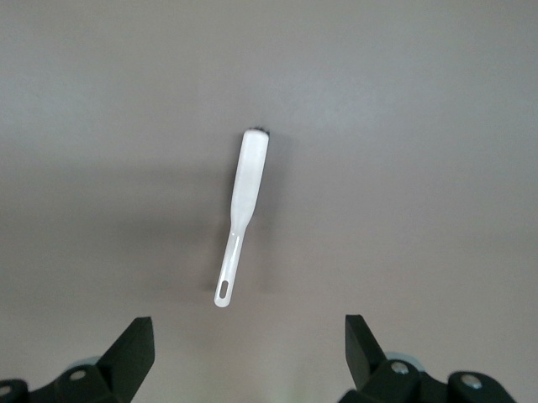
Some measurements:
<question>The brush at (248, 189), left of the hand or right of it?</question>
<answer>Left!</answer>
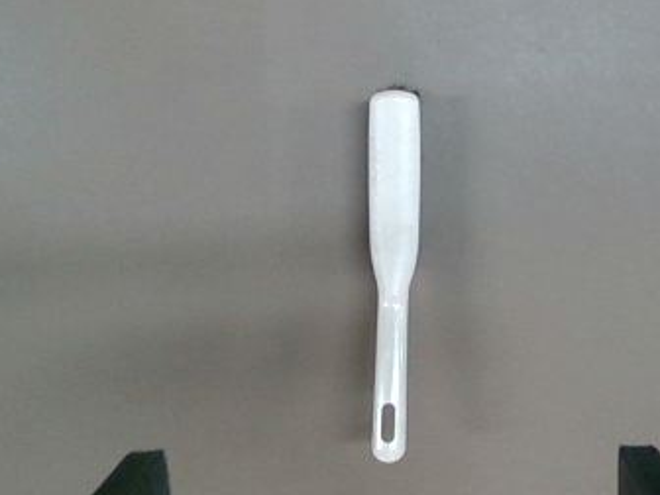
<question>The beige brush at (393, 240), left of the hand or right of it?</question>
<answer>Left!</answer>
